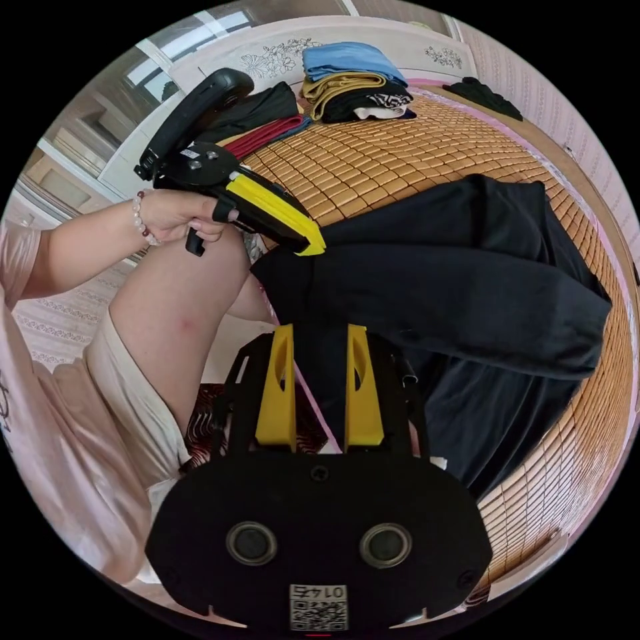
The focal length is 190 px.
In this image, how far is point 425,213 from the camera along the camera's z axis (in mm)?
183

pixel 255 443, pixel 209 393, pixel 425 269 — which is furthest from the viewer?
pixel 209 393

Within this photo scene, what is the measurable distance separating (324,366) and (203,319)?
0.647 feet

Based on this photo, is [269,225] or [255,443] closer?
[255,443]

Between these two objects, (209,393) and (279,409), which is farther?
(209,393)

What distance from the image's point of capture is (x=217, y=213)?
0.111 meters

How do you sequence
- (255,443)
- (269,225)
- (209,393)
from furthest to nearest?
(209,393), (269,225), (255,443)

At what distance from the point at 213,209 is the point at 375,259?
16.0 cm

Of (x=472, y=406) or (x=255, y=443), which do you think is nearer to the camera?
(x=255, y=443)

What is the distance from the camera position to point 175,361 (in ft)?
0.691

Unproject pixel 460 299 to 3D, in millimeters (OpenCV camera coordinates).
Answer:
(139, -26, 156)

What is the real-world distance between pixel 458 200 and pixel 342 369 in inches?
10.35

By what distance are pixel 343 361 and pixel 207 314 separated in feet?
0.706

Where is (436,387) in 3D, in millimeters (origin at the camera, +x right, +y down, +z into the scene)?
(108, 58, 150)

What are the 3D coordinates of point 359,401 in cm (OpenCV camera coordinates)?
(1.6, 3.0, 7.1)

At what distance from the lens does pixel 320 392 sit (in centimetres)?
19.0

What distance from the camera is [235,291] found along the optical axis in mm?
296

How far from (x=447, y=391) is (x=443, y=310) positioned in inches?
3.07

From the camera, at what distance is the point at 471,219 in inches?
6.49

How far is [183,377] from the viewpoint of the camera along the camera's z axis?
8.72 inches

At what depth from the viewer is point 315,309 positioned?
20.0cm

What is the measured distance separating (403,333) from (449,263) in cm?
9.4

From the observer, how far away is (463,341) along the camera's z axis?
14.9 cm
